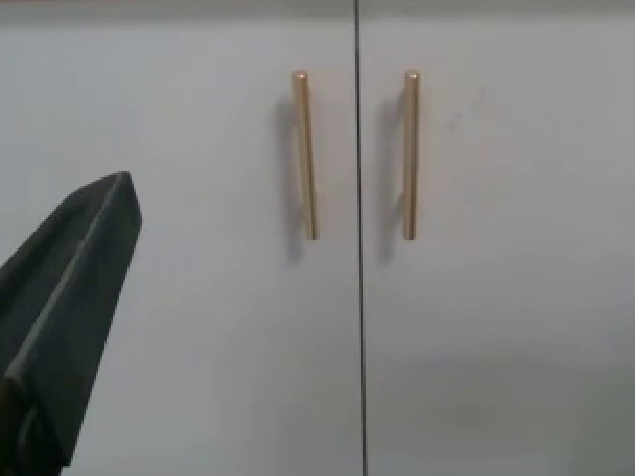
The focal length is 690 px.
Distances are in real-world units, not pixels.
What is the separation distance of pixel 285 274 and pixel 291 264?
1.3 centimetres

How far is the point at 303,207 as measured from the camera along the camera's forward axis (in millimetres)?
508

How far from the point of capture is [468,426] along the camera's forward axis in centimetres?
70.5

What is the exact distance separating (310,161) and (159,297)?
213mm

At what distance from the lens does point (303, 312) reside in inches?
24.16

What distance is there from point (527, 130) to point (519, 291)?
158 mm

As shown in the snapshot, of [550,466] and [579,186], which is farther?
[550,466]

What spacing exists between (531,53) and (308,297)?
27.7 cm

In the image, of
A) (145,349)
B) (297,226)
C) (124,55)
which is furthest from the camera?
(145,349)

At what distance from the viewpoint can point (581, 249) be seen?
1.821 feet

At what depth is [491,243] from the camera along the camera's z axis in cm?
55.5

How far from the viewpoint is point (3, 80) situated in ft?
1.607

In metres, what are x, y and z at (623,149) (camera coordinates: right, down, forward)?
(0.227, -0.066, 0.495)

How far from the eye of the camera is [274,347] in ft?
2.113

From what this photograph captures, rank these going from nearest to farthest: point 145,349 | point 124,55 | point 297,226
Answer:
1. point 124,55
2. point 297,226
3. point 145,349

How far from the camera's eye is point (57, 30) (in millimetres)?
463

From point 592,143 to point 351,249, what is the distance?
0.205 meters

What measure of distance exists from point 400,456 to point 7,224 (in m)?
0.457

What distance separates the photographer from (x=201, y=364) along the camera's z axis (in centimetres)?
66.2

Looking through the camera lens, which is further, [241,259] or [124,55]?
[241,259]

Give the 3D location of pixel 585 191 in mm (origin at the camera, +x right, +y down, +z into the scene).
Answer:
(208, -37, 520)

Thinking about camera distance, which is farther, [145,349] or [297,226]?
[145,349]

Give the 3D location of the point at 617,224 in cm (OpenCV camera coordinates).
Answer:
(24.1, -1.1, 53.8)
